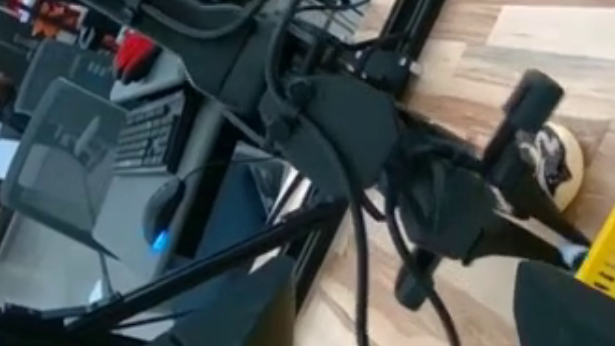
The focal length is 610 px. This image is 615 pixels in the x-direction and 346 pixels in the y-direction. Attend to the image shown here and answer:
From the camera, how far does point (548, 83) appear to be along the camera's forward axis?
1.178 ft

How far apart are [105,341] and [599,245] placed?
49.1 cm

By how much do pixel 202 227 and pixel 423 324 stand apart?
0.553 m

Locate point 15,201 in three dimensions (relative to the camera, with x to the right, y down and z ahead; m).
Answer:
(-0.823, 0.080, 1.777)

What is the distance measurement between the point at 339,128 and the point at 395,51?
39.4 cm

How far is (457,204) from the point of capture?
340 mm

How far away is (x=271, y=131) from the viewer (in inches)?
13.54

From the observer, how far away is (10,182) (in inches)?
70.10

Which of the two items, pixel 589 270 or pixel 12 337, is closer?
pixel 589 270

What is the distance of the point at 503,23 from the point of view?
1.930 ft

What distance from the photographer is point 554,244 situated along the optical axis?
0.418 meters

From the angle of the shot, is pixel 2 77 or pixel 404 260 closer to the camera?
pixel 404 260

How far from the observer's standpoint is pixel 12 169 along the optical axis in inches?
70.16

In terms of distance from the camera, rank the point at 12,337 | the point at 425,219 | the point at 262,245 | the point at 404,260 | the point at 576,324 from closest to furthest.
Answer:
the point at 576,324
the point at 425,219
the point at 404,260
the point at 12,337
the point at 262,245

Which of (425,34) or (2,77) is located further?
(2,77)

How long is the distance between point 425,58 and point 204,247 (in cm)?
51.4

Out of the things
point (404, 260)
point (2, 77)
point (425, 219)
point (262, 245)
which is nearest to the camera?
point (425, 219)

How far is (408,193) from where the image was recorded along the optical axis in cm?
35.8

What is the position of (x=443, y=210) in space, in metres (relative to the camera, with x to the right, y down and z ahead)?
(0.078, 0.021, 0.341)

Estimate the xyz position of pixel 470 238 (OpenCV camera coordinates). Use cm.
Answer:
(9.9, 4.0, 36.2)

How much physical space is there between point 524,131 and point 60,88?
5.425 ft

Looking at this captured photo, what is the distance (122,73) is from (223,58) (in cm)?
90.6

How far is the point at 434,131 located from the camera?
1.260 ft
